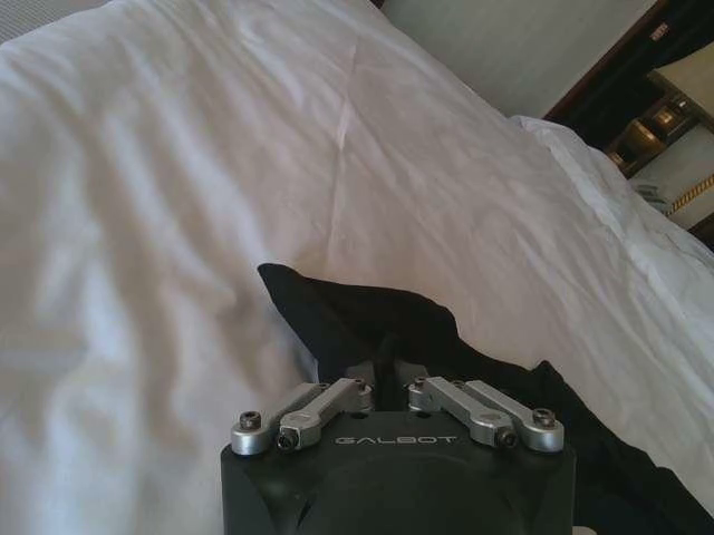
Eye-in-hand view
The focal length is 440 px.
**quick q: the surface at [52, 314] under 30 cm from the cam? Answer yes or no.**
yes

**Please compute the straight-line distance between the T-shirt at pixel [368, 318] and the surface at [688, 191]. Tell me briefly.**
Between the T-shirt at pixel [368, 318] and the surface at [688, 191], the distance is 241.9 cm.

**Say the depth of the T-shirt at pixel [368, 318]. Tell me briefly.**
The z-distance from the camera to the T-shirt at pixel [368, 318] is 34.0 cm.

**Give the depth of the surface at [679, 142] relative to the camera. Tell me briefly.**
The camera is separated from the surface at [679, 142] by 227.9 cm.

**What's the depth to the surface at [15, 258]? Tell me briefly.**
Measured from the camera, the surface at [15, 258] is 22.6 cm away.

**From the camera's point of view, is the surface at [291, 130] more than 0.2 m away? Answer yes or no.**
yes

